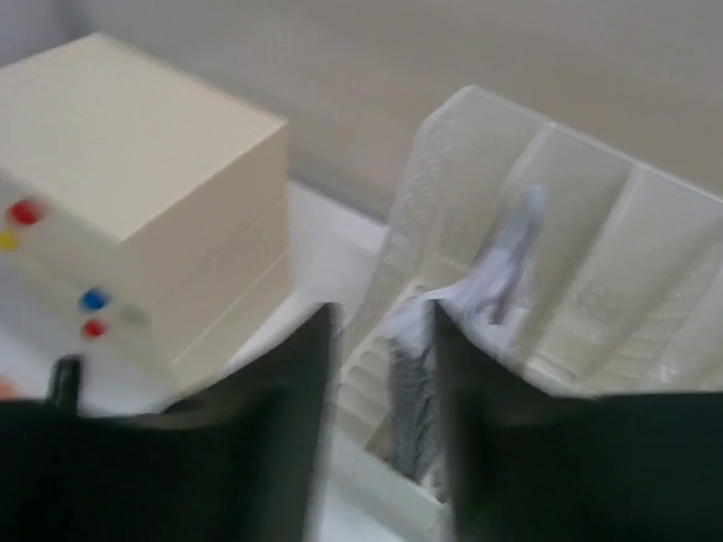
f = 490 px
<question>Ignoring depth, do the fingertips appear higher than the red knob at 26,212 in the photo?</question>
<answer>No.</answer>
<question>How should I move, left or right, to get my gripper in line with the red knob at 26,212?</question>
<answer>I'm going with left.</answer>
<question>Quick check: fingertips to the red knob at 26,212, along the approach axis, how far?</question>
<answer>About 16.9 centimeters.</answer>
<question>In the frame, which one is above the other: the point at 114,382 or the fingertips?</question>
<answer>The fingertips appear above the point at 114,382 in the frame.</answer>
